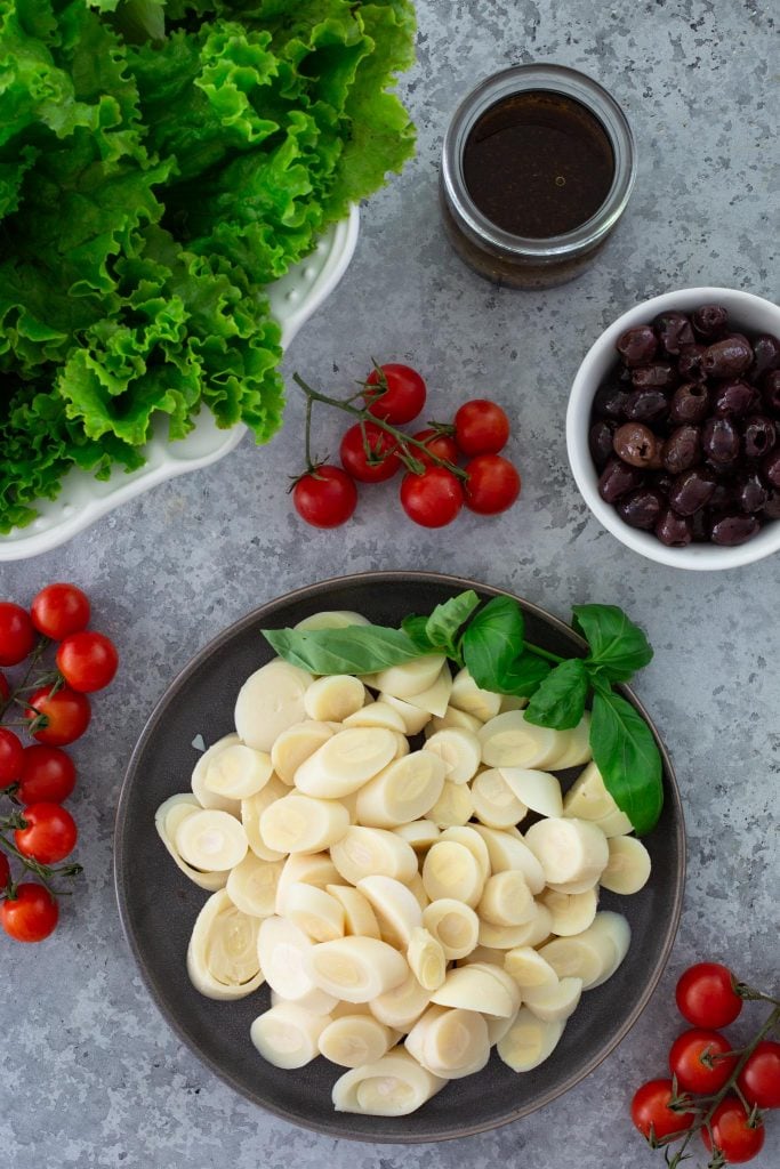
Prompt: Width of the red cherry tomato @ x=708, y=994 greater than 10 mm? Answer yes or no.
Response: Yes

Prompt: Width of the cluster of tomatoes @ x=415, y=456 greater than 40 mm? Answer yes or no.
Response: Yes

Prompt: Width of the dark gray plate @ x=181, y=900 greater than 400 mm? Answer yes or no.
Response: No

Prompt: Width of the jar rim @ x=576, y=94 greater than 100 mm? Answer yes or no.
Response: No

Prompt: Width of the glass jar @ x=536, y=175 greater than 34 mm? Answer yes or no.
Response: Yes

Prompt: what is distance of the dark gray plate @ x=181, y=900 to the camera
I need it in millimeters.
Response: It's roughly 803 mm from the lens.

